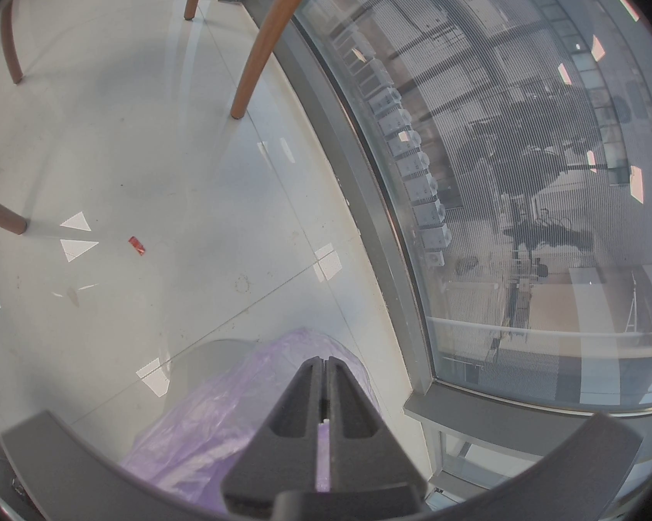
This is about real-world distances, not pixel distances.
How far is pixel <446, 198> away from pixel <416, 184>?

About 0.082 m.

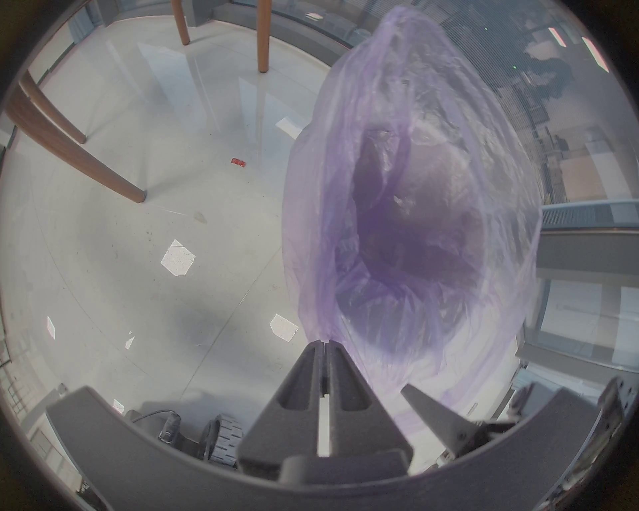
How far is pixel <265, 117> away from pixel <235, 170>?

About 0.143 m.

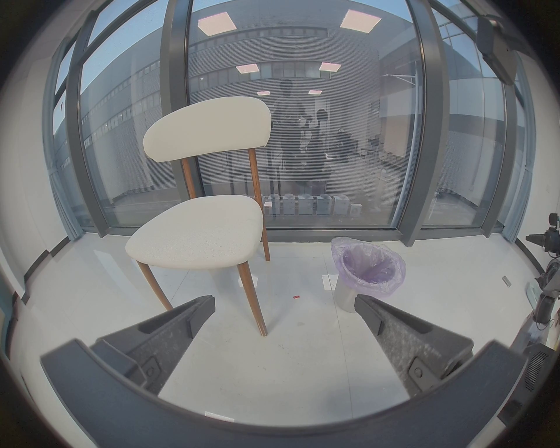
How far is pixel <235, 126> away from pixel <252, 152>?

About 0.131 m.

